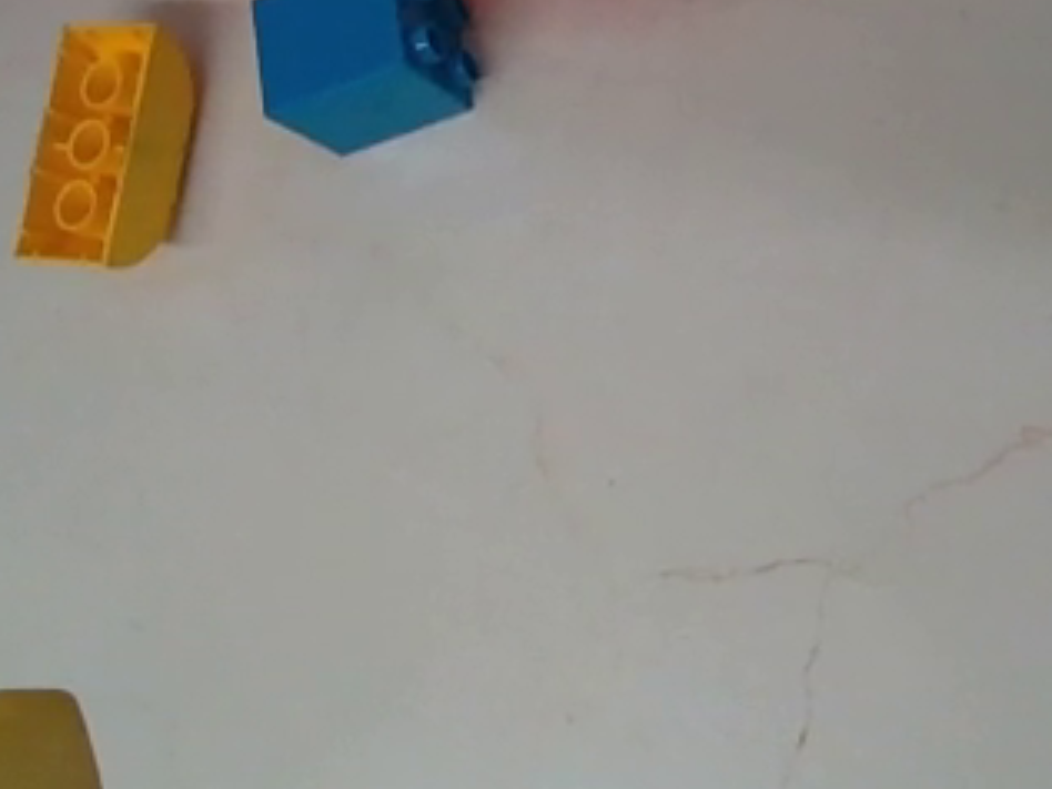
Scanning the image like a line of Arabic text, which would you come to first, the loose blue lego near (361, 51) or the loose orange-yellow lego near (104, 141)? Answer: the loose blue lego
If the gripper drifted off the loose blue lego near (361, 51) and ended up over the loose orange-yellow lego near (104, 141), which way did it drift, right or left? Answer: left
